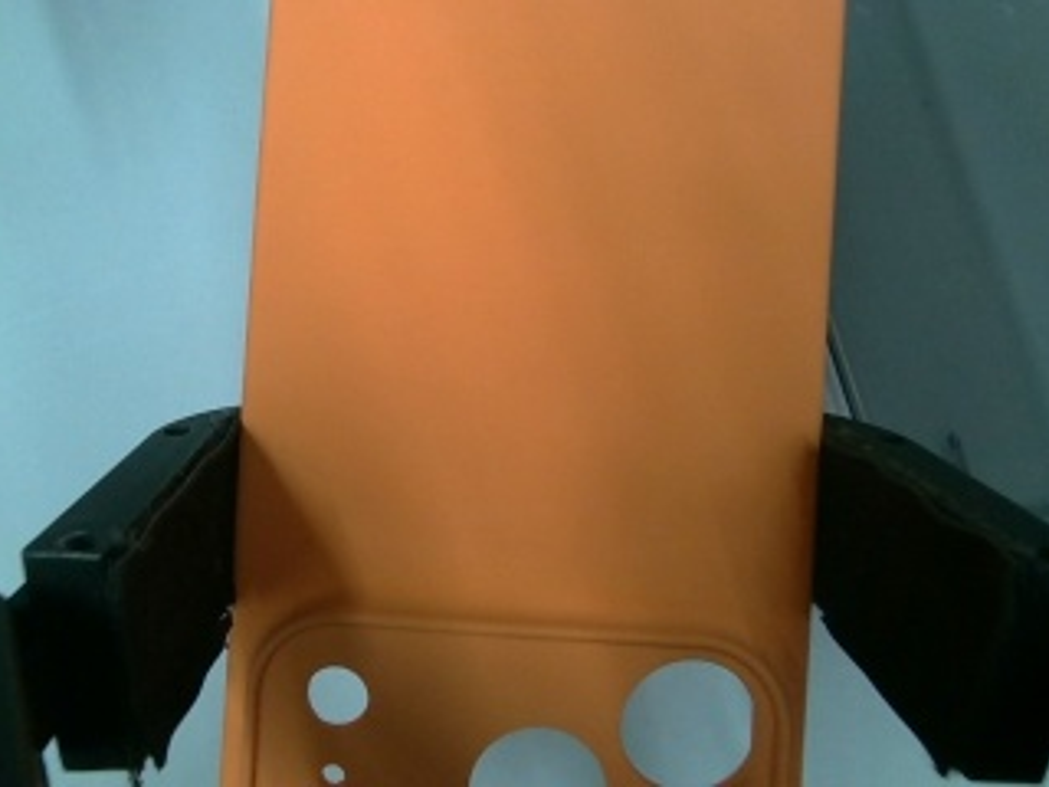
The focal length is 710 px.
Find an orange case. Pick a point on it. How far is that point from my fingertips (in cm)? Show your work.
Where the fingertips would meet: pixel (503, 448), depth ≈ 11.2 cm
Orange case: pixel (532, 414), depth ≈ 7.9 cm
Ahead = object depth - fingertip depth = 7.9 - 11.2 = -3.3 cm
Right of the fingertips ≈ 0.1 cm
Down from the fingertips ≈ -0.6 cm
Straight-line distance = √(ahead² + right² + down²) = √((-3.3)² + 0.1² + (-0.6)²) = 3.4 cm
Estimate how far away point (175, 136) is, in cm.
16.2
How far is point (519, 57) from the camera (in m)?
0.08
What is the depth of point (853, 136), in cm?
15.6
